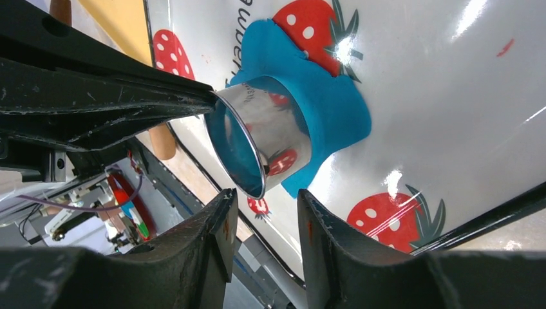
Quick one: depth of pixel (x=362, y=134) (cm)? Leave out the unit.
Answer:
14.4
Quick one: depth of the shiny round metal cutter near (x=277, y=129) (cm)? Leave out the unit.
Answer:
14.7
Quick one: depth of pixel (x=410, y=15) (cm)? Leave out the unit.
Answer:
10.2
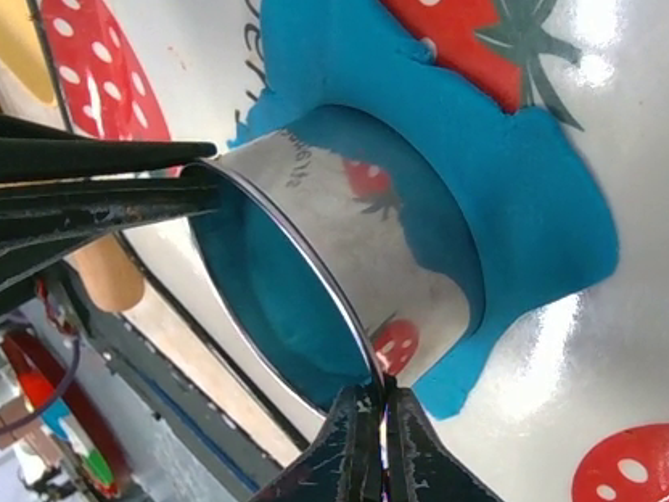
Quick one: depth of the cutter near (x=389, y=243) (cm)? Leave out the unit.
Answer:
13.5
Quick one: depth of pixel (x=438, y=234) (cm)? Leave out the unit.
Answer:
14.1
Quick one: depth of pixel (x=214, y=433) (cm)? Leave out the unit.
Answer:
46.9
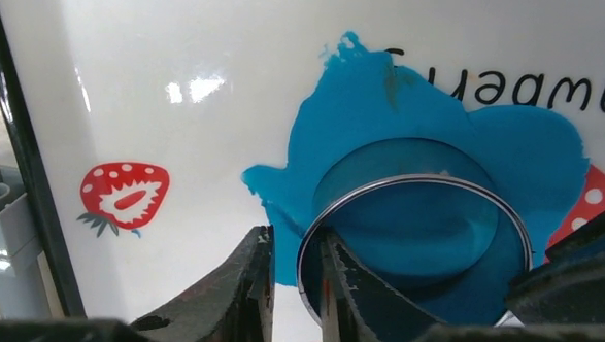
Quick one: depth of pixel (x=56, y=53) (cm)? Leave out the unit.
Answer:
15.3
Quick one: depth of pixel (x=166, y=28) (cm)? Leave out the unit.
Answer:
14.4
Quick one: depth of pixel (x=290, y=0) (cm)? Leave out the unit.
Answer:
13.5
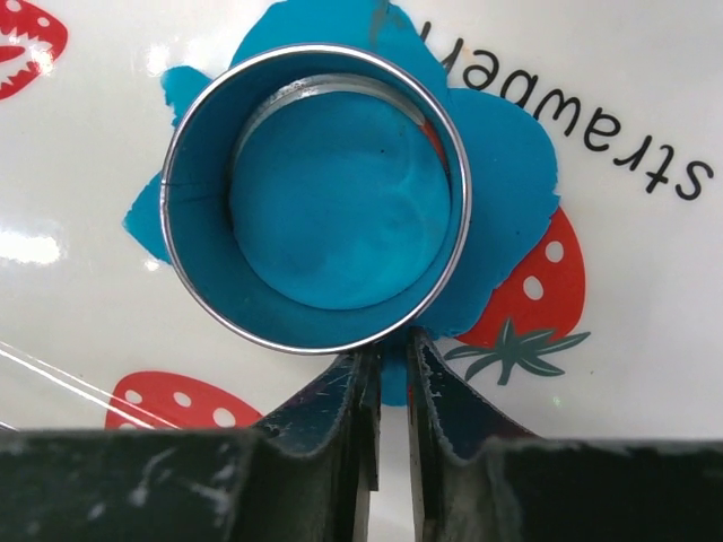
Quick one: depth of the dough near (x=513, y=181) (cm)? Leave out the unit.
Answer:
13.5
Quick one: depth of the round blue wrapper disc near (x=345, y=215) (cm)? Leave out the unit.
Answer:
13.6
Quick one: depth of pixel (x=185, y=59) (cm)? Leave out the unit.
Answer:
14.3
